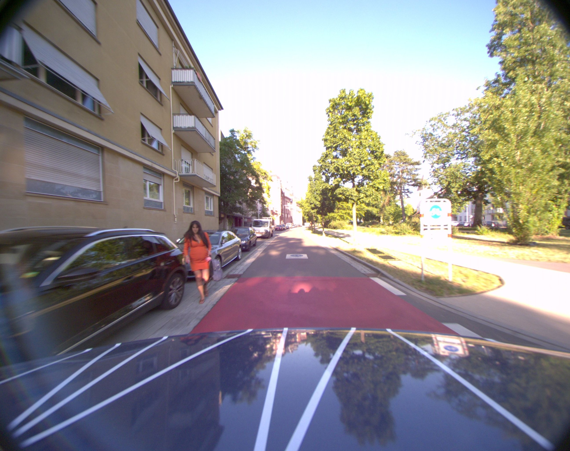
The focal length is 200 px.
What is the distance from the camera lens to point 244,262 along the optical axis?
921 cm

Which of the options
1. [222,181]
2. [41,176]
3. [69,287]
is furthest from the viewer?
[222,181]

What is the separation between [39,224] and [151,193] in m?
5.95

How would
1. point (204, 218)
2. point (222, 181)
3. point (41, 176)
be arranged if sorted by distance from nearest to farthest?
point (41, 176) < point (204, 218) < point (222, 181)

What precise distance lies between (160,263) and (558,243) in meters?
19.1

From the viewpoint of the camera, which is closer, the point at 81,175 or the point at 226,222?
the point at 81,175

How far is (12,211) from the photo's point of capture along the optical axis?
5.12m

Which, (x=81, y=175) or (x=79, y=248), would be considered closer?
(x=79, y=248)

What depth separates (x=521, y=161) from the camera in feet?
32.6

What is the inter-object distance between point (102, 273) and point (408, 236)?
806 inches

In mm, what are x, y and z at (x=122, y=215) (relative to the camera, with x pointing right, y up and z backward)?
(-7044, 513, -8632)

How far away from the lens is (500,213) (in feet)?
35.1

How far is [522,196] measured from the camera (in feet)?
31.3

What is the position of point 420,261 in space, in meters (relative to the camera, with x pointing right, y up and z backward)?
(5.51, -1.36, -8.23)

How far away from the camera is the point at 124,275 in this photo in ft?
9.16

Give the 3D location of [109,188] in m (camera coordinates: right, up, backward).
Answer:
(-7.05, 1.55, -8.01)

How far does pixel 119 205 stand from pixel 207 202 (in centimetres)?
1102

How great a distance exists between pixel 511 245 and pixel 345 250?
8.12 m

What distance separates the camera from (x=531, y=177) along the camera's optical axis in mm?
9487

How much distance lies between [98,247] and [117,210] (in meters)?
7.46

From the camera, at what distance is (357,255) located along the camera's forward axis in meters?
9.77

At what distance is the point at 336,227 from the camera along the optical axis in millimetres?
45223

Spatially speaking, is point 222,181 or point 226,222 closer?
point 222,181
